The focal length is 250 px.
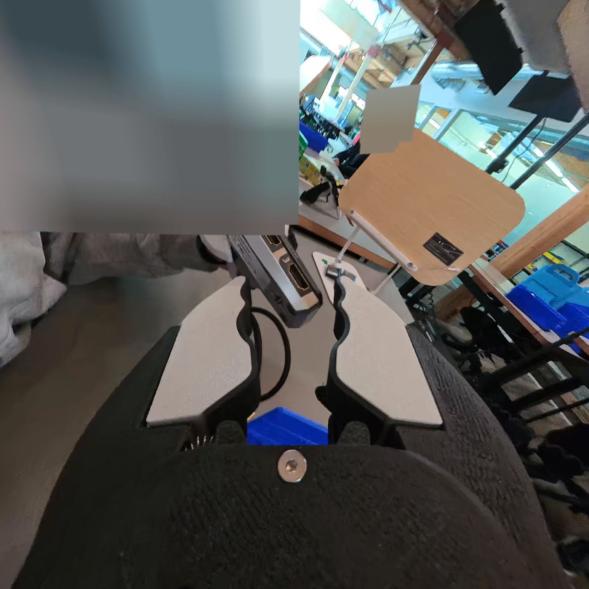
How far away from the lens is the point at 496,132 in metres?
4.87

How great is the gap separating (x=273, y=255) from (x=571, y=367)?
6.138 ft

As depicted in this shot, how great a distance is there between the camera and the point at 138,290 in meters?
0.36

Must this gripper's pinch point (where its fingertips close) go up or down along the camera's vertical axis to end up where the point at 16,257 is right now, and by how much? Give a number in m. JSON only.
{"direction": "up", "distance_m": 0.022}

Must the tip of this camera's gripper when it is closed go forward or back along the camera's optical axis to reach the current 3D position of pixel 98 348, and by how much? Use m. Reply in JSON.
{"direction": "forward", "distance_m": 0.139}

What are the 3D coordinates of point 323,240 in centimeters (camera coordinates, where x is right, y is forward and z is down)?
(9.5, 81.9, -17.7)

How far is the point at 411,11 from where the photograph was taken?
4.41 meters

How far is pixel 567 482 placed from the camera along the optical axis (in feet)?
5.19

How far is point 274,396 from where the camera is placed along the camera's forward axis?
353mm

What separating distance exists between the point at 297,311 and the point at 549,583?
103mm

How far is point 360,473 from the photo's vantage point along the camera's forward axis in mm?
49

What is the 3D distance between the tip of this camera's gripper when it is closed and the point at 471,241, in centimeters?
51.8

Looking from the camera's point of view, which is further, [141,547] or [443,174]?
[443,174]

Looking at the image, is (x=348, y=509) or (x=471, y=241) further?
(x=471, y=241)

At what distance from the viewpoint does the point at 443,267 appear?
0.53m

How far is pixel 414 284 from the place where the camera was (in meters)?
2.37

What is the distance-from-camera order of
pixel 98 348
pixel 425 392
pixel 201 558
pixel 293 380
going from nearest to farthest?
pixel 201 558, pixel 425 392, pixel 98 348, pixel 293 380

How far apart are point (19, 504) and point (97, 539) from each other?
10.05 inches

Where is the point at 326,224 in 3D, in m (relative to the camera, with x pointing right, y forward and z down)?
(0.105, 0.812, -0.229)

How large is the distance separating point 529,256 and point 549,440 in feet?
5.86

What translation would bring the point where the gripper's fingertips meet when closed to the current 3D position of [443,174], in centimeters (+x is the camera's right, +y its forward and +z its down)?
(31.8, 38.2, -24.8)

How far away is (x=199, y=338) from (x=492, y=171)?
0.92 m

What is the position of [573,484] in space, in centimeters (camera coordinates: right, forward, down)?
(176.3, 156.3, 120.0)

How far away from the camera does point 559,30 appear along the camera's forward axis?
0.40 m

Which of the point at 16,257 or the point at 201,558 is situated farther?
the point at 16,257

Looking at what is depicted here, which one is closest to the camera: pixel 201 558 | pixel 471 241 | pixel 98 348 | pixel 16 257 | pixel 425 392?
pixel 201 558

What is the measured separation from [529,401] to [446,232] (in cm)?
171.4
